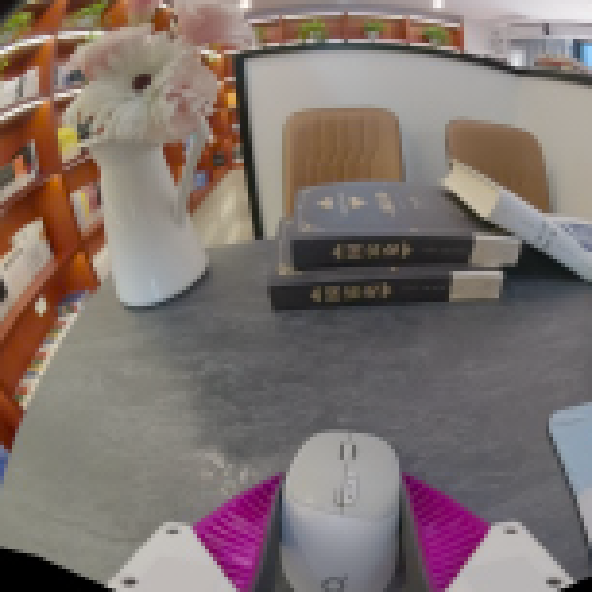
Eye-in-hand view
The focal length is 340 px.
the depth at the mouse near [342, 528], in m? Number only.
0.102
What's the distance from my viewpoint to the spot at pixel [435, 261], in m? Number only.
0.313
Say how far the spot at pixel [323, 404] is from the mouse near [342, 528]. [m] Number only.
0.132
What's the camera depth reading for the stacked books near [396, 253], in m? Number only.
0.311
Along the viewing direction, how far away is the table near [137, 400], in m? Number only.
0.257
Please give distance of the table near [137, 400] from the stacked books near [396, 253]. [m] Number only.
0.270
